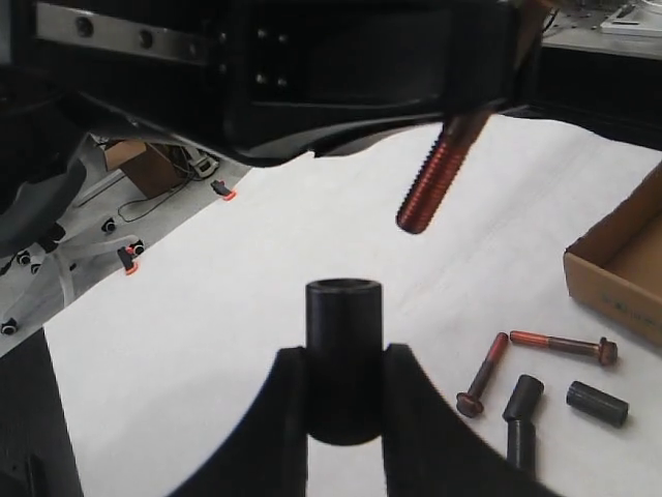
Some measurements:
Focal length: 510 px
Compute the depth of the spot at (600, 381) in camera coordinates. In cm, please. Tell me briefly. Close to 33.2 cm.
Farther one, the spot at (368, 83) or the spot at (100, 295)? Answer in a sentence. That would be the spot at (100, 295).
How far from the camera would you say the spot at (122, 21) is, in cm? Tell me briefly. Approximately 11.7 cm.
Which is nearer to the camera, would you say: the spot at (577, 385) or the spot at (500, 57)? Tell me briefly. The spot at (500, 57), by the look of it.
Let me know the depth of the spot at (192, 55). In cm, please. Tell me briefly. Around 12.7 cm.
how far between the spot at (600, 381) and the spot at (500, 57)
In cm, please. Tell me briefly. Best guess: 29.9 cm.
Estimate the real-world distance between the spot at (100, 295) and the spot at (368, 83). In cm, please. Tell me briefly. roughly 64.8 cm
